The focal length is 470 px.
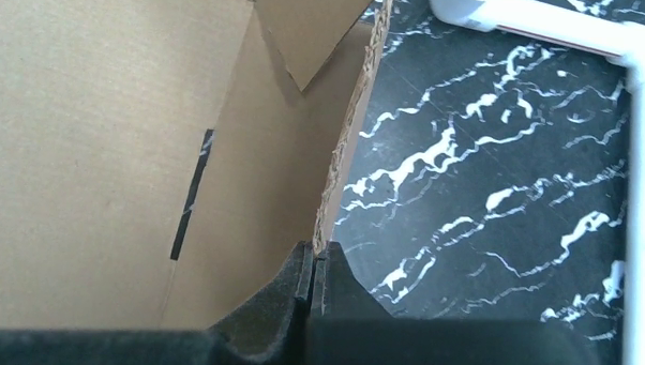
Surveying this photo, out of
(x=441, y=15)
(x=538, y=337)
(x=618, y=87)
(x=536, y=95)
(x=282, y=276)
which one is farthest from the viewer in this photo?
(x=618, y=87)

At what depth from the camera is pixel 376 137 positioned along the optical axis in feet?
1.053

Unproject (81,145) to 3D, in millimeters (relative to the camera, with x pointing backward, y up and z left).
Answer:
(-229, 18, 116)

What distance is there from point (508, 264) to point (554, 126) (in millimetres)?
118

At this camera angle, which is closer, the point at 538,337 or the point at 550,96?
the point at 538,337

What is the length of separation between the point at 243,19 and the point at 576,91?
279mm

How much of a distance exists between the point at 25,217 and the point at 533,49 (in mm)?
360

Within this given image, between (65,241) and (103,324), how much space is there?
44 mm

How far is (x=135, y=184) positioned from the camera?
233 millimetres

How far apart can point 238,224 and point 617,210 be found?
318 millimetres

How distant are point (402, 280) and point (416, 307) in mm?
21

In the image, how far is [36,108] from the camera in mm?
225

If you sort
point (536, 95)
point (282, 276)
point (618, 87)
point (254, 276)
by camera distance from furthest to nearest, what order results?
point (618, 87), point (536, 95), point (254, 276), point (282, 276)

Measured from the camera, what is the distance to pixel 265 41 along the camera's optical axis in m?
0.238

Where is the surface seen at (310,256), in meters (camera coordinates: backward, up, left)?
(-0.125, -0.020, 0.003)

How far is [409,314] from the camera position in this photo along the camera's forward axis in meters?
0.314

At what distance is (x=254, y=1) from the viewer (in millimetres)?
243

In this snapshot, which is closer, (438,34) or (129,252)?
(129,252)

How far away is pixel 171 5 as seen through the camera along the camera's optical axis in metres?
0.241

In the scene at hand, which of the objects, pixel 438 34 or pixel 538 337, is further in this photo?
pixel 438 34

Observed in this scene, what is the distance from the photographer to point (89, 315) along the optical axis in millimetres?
222

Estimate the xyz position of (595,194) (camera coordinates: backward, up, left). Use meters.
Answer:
(-0.366, -0.010, -0.222)

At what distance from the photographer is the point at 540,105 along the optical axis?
0.361 metres
